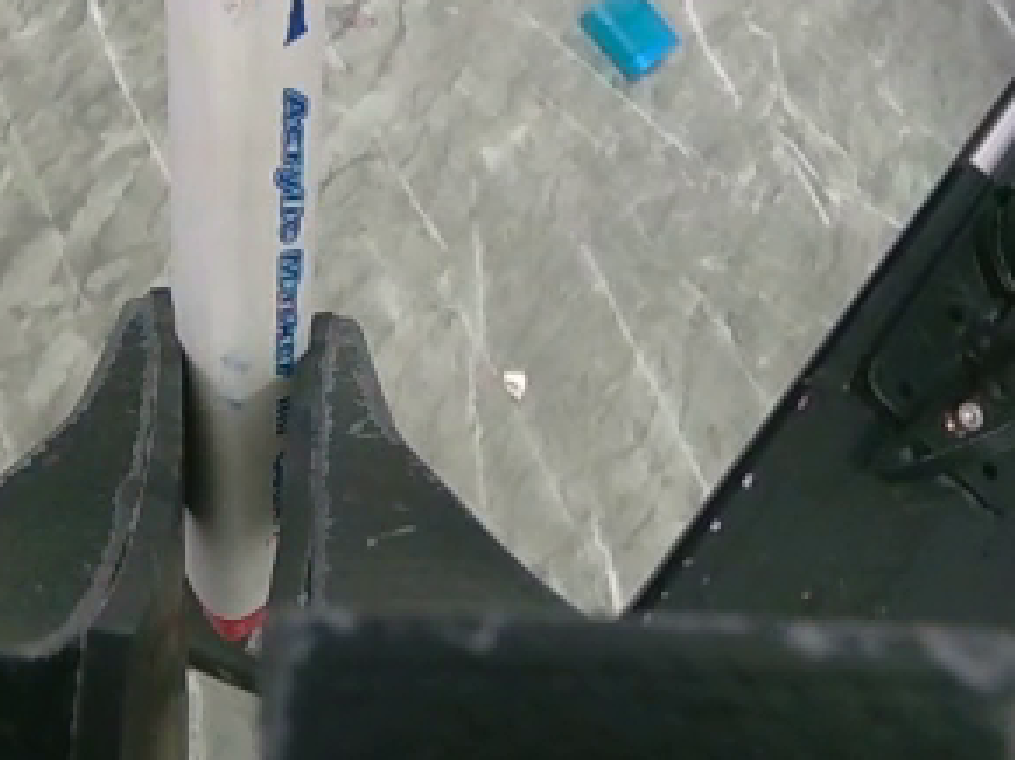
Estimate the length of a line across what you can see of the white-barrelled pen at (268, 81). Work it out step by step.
True span: about 1.2 cm
Edges: (171, 83), (321, 80)
Span in pixels = sqrt((321 - 171)^2 + (83 - 80)^2) = 150 px
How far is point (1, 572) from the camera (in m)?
0.08
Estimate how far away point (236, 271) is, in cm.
11.6
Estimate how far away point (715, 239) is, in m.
0.49
